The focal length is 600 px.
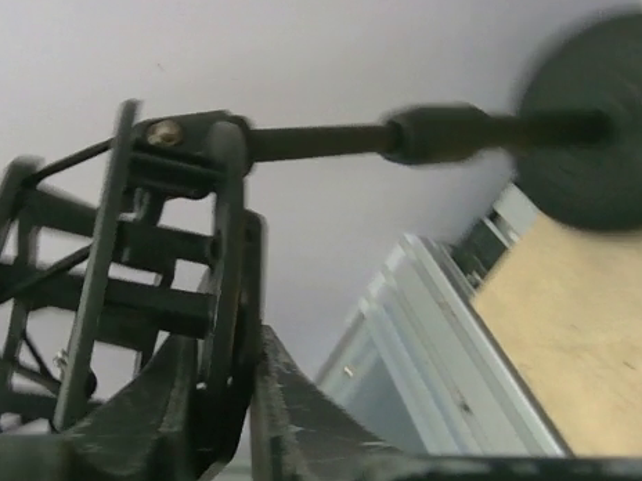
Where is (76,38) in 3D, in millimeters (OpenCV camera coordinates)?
(-128, -106, 302)

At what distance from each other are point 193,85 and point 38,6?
0.298 feet

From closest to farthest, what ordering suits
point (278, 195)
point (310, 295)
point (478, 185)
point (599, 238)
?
point (599, 238) < point (278, 195) < point (478, 185) < point (310, 295)

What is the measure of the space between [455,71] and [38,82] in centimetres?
24.6

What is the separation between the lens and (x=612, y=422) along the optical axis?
0.32 meters

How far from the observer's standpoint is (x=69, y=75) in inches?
12.28

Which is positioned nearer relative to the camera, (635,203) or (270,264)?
(635,203)

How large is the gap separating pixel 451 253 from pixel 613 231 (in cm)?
14.8

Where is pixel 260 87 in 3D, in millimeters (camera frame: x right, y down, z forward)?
(-36, -89, 353)

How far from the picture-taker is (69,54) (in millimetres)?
305

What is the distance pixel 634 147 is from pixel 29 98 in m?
0.31

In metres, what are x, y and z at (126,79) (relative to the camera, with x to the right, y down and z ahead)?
(-0.108, -0.090, 0.324)

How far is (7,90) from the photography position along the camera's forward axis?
30.5cm

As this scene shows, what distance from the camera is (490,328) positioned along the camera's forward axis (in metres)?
0.40

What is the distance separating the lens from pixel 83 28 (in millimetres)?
300

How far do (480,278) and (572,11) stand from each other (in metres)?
0.17

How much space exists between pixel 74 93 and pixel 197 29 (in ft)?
0.25

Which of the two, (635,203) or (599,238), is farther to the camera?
(599,238)

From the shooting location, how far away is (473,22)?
1.211ft

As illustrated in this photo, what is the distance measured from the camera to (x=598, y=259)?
340 mm

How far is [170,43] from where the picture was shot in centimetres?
32.0

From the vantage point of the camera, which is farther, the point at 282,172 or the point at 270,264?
the point at 270,264

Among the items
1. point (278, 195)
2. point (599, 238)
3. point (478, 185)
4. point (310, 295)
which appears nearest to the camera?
point (599, 238)
